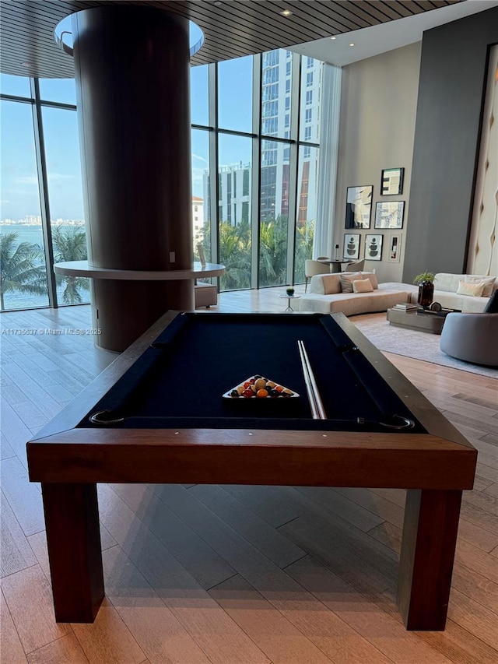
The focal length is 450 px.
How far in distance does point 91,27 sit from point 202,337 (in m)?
3.84

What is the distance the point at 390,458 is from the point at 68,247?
7.91 meters

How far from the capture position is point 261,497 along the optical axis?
2.45m

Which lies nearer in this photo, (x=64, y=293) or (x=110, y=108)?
(x=110, y=108)

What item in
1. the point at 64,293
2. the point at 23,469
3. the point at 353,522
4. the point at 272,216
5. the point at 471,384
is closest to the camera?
the point at 353,522

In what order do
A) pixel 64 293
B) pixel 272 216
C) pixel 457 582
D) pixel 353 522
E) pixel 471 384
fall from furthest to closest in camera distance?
pixel 272 216, pixel 64 293, pixel 471 384, pixel 353 522, pixel 457 582

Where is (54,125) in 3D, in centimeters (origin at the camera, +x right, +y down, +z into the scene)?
(-328, -348, 764)

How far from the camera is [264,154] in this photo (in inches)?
413

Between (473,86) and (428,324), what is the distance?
17.1 feet

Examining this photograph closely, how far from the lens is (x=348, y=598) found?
1.76 m

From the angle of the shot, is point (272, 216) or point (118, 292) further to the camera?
point (272, 216)

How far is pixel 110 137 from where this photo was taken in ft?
15.4

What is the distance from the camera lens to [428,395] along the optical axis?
157 inches

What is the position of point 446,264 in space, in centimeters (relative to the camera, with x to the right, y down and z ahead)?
(401, -138, 920)

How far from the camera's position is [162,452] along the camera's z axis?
1.37 meters

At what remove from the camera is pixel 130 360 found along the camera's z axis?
2.14m

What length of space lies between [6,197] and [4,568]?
6982 millimetres

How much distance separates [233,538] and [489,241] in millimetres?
8376

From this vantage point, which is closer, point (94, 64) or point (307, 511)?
point (307, 511)

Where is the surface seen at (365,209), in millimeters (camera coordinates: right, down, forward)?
(2851, -2994, 11078)

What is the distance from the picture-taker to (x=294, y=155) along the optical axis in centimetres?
1102

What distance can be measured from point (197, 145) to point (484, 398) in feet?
25.4

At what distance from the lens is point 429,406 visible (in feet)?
5.42
